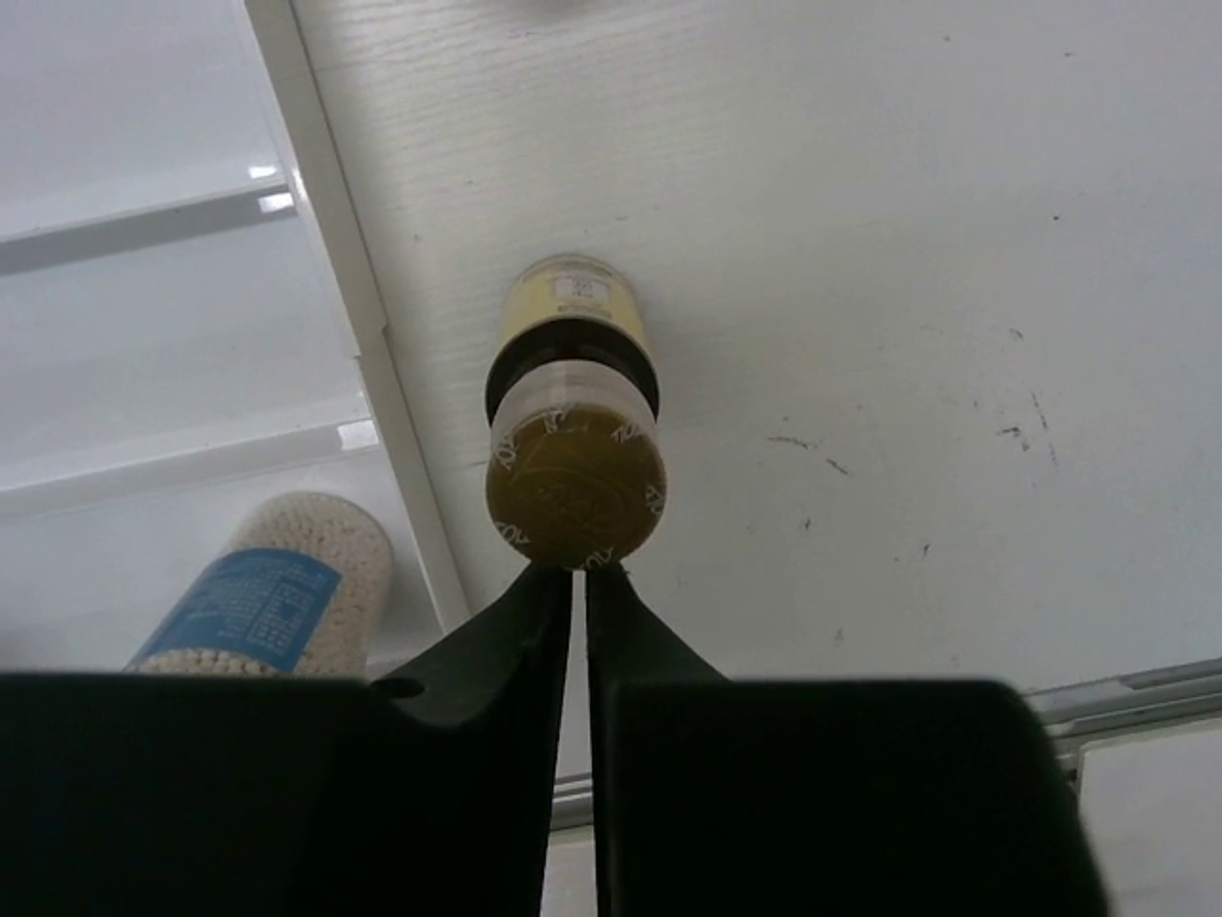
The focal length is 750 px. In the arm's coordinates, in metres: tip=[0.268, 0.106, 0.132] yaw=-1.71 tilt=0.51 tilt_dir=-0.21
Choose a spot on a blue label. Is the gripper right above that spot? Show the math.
Blue label: at (256, 602)
Spot straight below the gripper: (581, 388)
Gap right in the picture ≈ -0.090 m
Gap up in the picture ≈ -0.042 m
Picture right, in the arm's axes = (cos(yaw), sin(yaw)) = (cos(-1.71), sin(-1.71)) = (-0.139, -0.990)
Picture up, in the arm's axes = (-sin(yaw), cos(yaw)) = (0.990, -0.139)
Move = gap right × picture right + gap up × picture up = -0.090 × (-0.139, -0.990) + (-0.042) × (0.990, -0.139) = (-0.029, 0.095) m
Target = tip + move = (0.268, 0.106) + (-0.029, 0.095) = (0.239, 0.201) m
Distance to move = √((-0.029)² + 0.095²) = 0.099 m
Lined up (within 0.02 m)? 0.099 ≥ 0.02, so no
